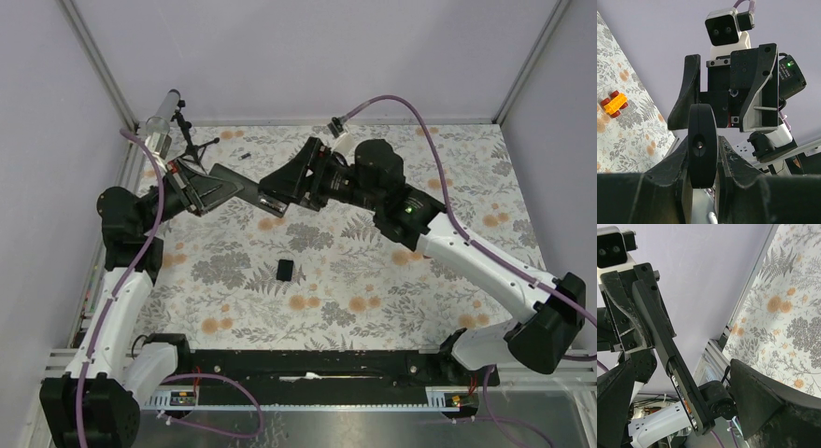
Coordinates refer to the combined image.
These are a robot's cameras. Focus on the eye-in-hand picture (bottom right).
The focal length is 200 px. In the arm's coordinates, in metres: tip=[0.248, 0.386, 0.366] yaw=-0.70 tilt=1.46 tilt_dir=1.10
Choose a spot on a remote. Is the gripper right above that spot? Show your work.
Remote: at (682, 375)
Where the gripper would land: (682, 363)
Error right in the picture: about -0.001 m
Error up in the picture: about -0.010 m
Picture right, in the arm's axes = (cos(yaw), sin(yaw)) = (cos(-0.70), sin(-0.70)) = (0.765, -0.644)
Picture up, in the arm's axes = (-sin(yaw), cos(yaw)) = (0.644, 0.765)
Move = error right * picture right + error up * picture up = -0.001 * (0.765, -0.644) + (-0.010) * (0.644, 0.765) = (-0.007, -0.007) m
Goal = tip + move = (0.248, 0.386) + (-0.007, -0.007) = (0.241, 0.379) m
Length of the move = sqrt((-0.007)^2 + (-0.007)^2) = 0.010 m
Lined up (within 0.02 m)? 0.010 < 0.02, so yes
